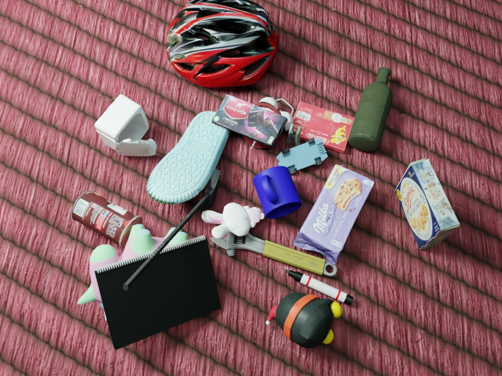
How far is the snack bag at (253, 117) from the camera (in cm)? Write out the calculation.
Endpoints: (219, 105), (279, 133)
True size ≈ 14.2 cm
Apparent size = √((279 - 219)² + (133 - 105)²) = 66 px
Focal length ≈ 480 px
Distance from the camera = focal length · true size / apparent size = 480 · 14.2 / 66 = 103.3 cm
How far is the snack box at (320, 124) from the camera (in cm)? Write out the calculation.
Endpoints: (293, 118), (348, 135)
True size ≈ 13.2 cm
Apparent size = √((348 - 293)² + (135 - 118)²) = 58 px
Distance from the camera = focal length · true size / apparent size = 480 · 13.2 / 58 = 109.2 cm
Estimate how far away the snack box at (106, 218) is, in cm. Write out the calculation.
Endpoints: (75, 201), (129, 233)
True size ≈ 12.7 cm
Apparent size = √((129 - 75)² + (233 - 201)²) = 63 px
Distance from the camera = focal length · true size / apparent size = 480 · 12.7 / 63 = 96.8 cm
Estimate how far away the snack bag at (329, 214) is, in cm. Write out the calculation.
Endpoints: (353, 171), (315, 251)
True size ≈ 18.4 cm
Apparent size = √((353 - 315)² + (251 - 171)²) = 89 px
Distance from the camera = focal length · true size / apparent size = 480 · 18.4 / 89 = 99.2 cm
